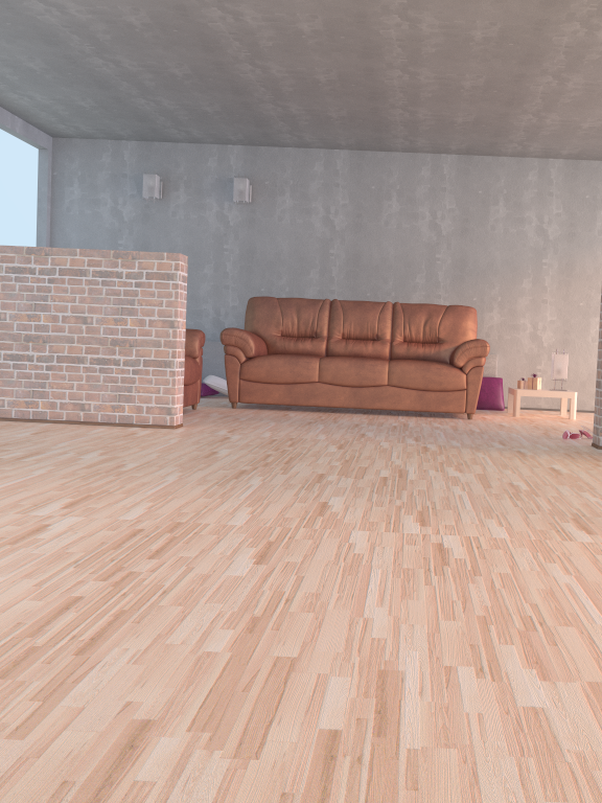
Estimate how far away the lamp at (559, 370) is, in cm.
829.8
